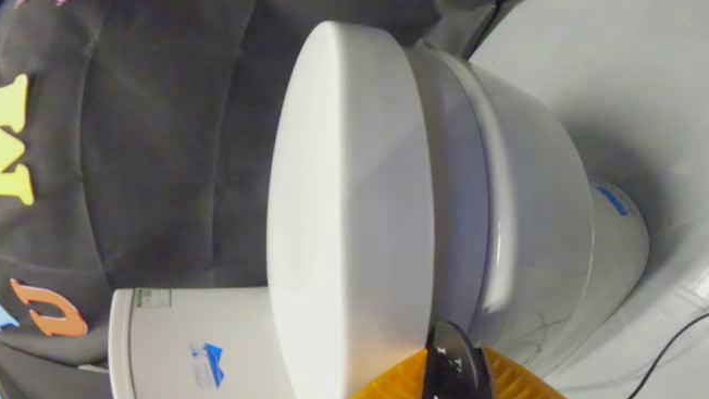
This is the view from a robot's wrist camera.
<question>Which one is more in the foreground, the white tank seen at 193,372 or the black cloth wall seen at 187,89?</question>
<answer>The white tank.</answer>
<question>Depth-wise, how much farther is the spot at 508,50 than the spot at 186,320 (centimetres)?</question>
<answer>About 21.6 centimeters.</answer>
<question>Can you tell how far the spot at 185,202 is from the camera (centimetres)?</question>
<answer>About 95.6 centimeters.</answer>
<question>The spot at 705,197 vs the spot at 271,352, which is nearer the lens?</question>
<answer>The spot at 705,197.</answer>
